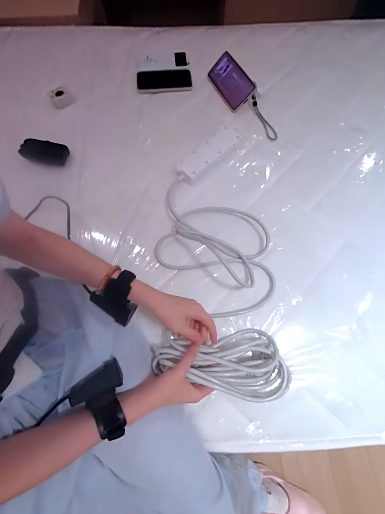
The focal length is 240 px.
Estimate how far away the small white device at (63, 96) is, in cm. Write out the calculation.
Opposite edges: (52, 104), (73, 95)
Physical span ~ 6.1 cm
Span in pixels = sqrt((73 - 52)**2 + (104 - 95)**2) = 23 px
Distance from the camera = focal length * physical span / span in pixels = 240 * 6.1 / 23 = 63.7 cm
